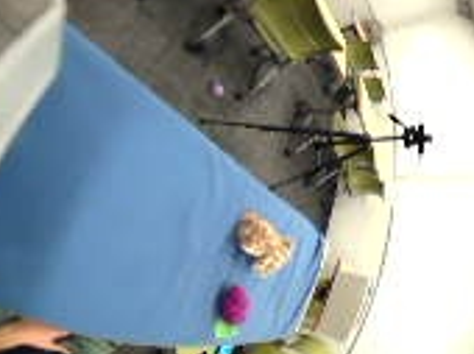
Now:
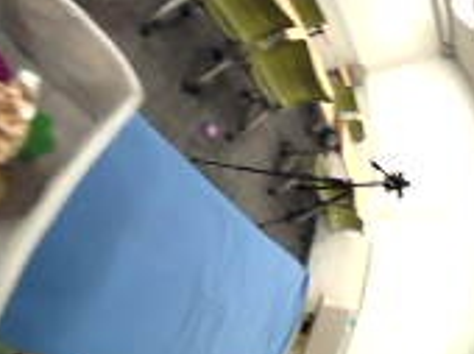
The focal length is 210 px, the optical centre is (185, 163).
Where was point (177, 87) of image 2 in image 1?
[178, 48]
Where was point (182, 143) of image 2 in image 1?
[187, 104]
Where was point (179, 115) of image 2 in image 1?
[182, 75]
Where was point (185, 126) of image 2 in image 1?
[189, 86]
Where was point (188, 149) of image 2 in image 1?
[194, 110]
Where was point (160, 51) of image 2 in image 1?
[158, 13]
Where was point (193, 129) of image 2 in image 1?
[199, 89]
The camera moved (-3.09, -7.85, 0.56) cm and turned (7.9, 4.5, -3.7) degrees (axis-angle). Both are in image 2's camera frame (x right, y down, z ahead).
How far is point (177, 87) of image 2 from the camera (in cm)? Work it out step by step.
In image 1: (178, 48)
Lens distortion: too large to triangulate
Depth by eye ≈ 139.3 cm
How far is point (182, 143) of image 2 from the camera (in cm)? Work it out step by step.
In image 1: (187, 104)
Lens distortion: small
Without the rotation = (187, 104) rotated by (-7.9, -4.5, 3.7) degrees = (173, 134)
Shift in x = 173 - 182 = -9 px, too small to triangulate
Depth by eye ≈ 135.4 cm
